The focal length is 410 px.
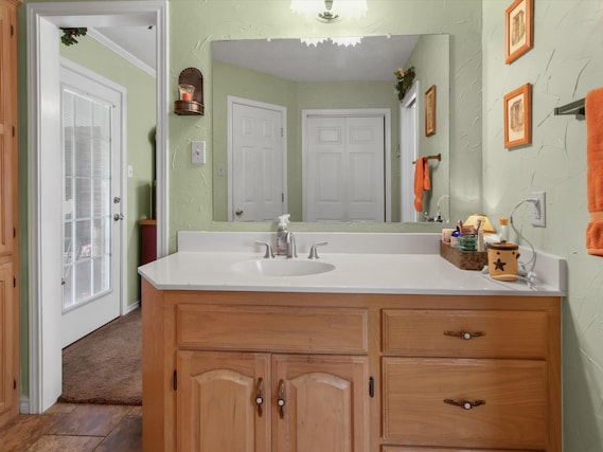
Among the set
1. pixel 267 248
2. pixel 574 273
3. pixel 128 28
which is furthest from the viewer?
pixel 128 28

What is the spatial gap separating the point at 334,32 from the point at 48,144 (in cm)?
153

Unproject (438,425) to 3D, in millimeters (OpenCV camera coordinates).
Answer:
(431, 628, 1287)

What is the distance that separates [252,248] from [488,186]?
1131 mm

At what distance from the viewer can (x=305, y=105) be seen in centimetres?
200

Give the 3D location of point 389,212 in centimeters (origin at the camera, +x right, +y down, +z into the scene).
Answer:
(42, -7, 197)

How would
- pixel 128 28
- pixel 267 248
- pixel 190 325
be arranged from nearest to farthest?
pixel 190 325 < pixel 267 248 < pixel 128 28

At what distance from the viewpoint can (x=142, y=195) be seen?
420cm

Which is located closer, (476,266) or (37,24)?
(476,266)

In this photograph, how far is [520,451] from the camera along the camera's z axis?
4.15 ft

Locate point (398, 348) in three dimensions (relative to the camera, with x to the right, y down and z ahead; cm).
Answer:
(31, 39, 130)

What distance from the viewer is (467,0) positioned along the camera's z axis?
1.89 meters

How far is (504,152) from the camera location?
165cm

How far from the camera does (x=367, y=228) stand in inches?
78.4

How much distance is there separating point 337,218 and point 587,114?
121 cm

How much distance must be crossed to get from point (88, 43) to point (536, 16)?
3.13m

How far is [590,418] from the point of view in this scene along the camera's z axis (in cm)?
113

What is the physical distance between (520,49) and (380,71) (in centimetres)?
63

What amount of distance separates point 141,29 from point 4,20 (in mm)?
1298

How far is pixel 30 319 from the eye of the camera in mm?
2107

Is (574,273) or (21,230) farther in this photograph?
(21,230)

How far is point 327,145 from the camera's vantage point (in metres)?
1.99

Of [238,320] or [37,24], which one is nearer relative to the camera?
[238,320]
